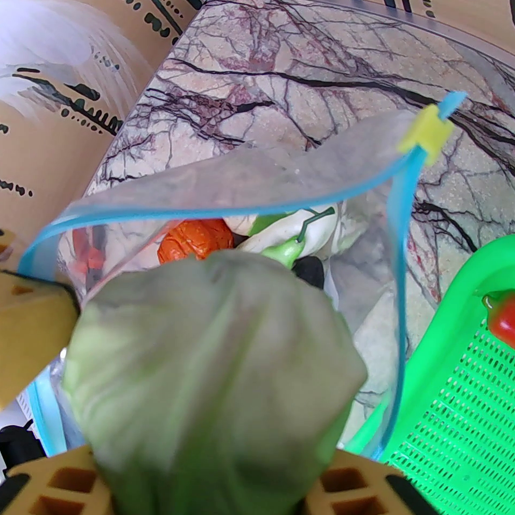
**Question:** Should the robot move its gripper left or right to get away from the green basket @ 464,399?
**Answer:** Left.

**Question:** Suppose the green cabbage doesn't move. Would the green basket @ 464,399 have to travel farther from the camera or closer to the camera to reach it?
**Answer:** Closer.

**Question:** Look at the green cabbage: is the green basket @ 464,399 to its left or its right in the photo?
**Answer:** Right.

